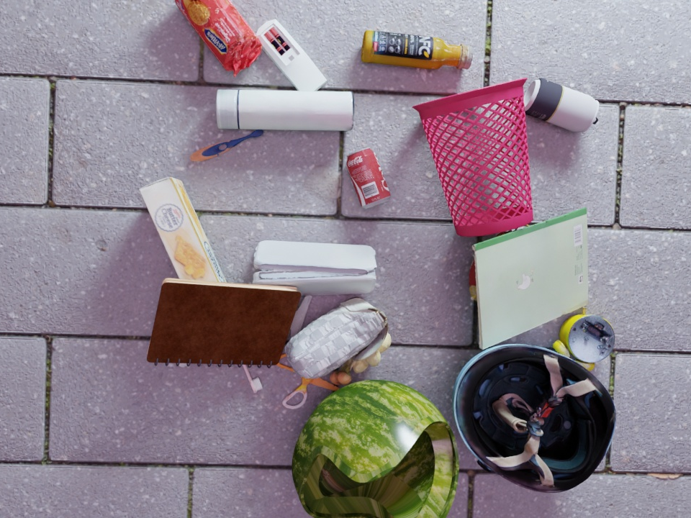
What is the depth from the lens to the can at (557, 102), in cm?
113.7
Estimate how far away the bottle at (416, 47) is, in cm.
112.8
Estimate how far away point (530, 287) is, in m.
1.092
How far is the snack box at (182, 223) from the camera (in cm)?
109.4
